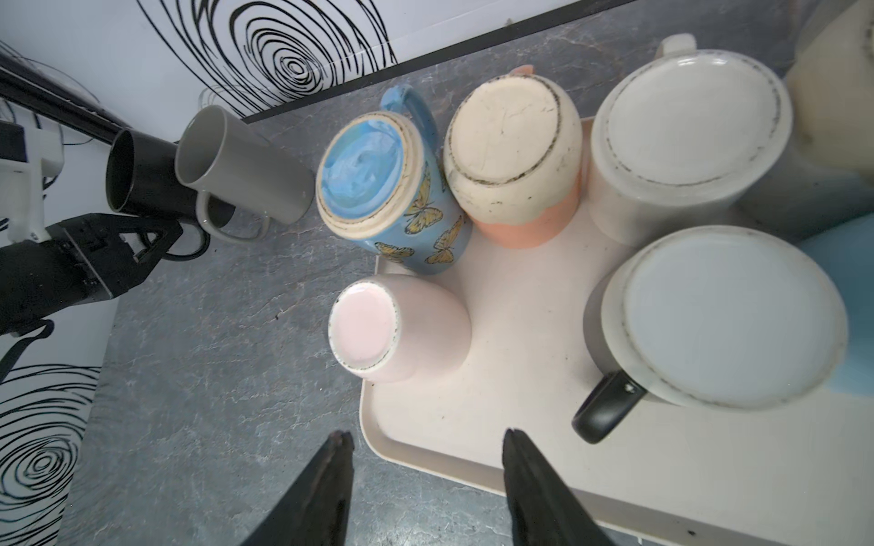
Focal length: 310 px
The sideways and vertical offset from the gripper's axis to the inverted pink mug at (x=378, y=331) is 2.7cm to the left and 2.2cm down.
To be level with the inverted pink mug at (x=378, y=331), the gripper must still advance 8.4cm.
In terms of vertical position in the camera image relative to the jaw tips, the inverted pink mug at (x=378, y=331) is further up.
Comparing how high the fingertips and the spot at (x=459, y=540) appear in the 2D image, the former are higher.
